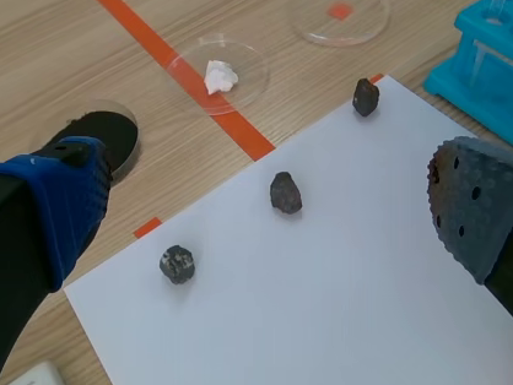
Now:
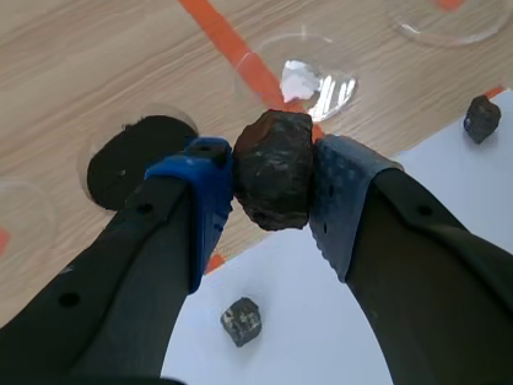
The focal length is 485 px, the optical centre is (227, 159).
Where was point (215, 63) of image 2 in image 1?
[149, 66]
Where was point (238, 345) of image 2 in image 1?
[175, 282]
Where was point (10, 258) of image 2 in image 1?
out of view
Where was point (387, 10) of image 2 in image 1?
[291, 20]
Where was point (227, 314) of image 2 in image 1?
[164, 256]
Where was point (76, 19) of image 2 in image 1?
[22, 35]
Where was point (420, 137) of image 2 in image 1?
[319, 115]
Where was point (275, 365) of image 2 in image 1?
[207, 297]
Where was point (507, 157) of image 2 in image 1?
[387, 125]
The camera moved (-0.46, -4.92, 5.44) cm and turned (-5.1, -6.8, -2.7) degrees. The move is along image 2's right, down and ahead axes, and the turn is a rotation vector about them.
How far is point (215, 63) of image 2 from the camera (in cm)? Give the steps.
In image 1: (149, 66)
Lens distortion: small
Without the rotation = (149, 66) rotated by (5.1, 6.8, 2.7) degrees = (212, 19)
Disparity in y = 19 − 63 = -44 px
Pixels from centre = 19 − 159 = -140 px
Depth = (focal length × move down − pixels from centre × move ahead) ÷ disparity = (485 × (-4.92) − (-140) × 5.44) ÷ (-44) = (-2386.2 − (-761.6)) ÷ (-44) = -1624.6 ÷ (-44) = 36.9 cm
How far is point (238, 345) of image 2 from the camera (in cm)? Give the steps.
In image 1: (175, 282)
Lens distortion: small
Without the rotation = (175, 282) rotated by (5.1, 6.8, 2.7) degrees = (229, 235)
Disparity in y = 235 − 345 = -110 px
Pixels from centre = 235 − 159 = 76 px
Depth = (focal length × move down − pixels from centre × move ahead) ÷ disparity = (485 × (-4.92) − 76 × 5.44) ÷ (-110) = (-2386.2 − 413.44) ÷ (-110) = -2799.64 ÷ (-110) = 25.5 cm
